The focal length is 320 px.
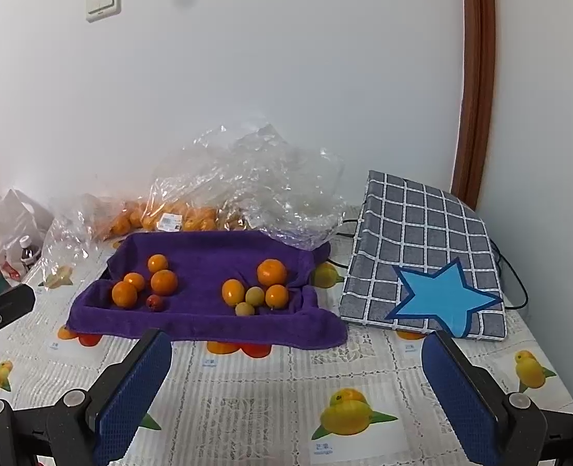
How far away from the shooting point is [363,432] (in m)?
0.266

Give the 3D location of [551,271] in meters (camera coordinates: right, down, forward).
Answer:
(0.451, 0.062, 0.400)

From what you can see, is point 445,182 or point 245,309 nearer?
point 245,309

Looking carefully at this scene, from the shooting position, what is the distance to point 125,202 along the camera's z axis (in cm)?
65.2

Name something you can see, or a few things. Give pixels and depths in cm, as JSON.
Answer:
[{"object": "small red fruit", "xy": [154, 302], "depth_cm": 41.5}, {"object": "star", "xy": [445, 299], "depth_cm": 39.5}, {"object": "purple towel", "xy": [197, 325], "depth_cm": 37.4}]

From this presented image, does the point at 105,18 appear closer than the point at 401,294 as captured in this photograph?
No

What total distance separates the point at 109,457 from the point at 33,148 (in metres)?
0.901

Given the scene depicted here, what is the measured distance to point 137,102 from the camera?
1.975 feet

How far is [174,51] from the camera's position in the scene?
0.555 m

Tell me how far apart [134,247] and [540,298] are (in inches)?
29.26

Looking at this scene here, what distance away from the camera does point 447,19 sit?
20.04 inches

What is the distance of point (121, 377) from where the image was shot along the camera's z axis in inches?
3.06

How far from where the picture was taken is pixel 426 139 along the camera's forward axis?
652 millimetres

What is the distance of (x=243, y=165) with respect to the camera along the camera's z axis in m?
0.613

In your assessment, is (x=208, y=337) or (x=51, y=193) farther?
(x=51, y=193)

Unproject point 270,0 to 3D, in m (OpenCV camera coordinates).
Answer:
(-0.035, -0.463, 0.510)

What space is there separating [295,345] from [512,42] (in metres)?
0.677

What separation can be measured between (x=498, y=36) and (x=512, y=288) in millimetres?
523
